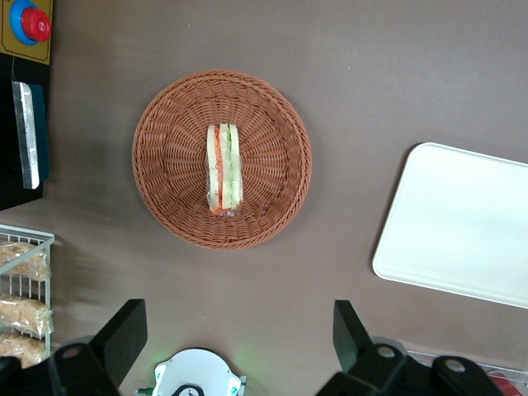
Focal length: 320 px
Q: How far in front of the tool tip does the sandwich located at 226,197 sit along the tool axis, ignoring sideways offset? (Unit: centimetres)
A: 30.9 centimetres
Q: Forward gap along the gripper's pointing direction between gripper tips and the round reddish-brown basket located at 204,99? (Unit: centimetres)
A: 39.9 centimetres
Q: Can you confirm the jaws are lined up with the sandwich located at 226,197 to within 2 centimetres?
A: no
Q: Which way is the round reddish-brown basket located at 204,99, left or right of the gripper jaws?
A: left
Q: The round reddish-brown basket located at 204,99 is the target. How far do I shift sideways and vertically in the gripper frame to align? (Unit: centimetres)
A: left by 8.9 centimetres / up by 15.9 centimetres
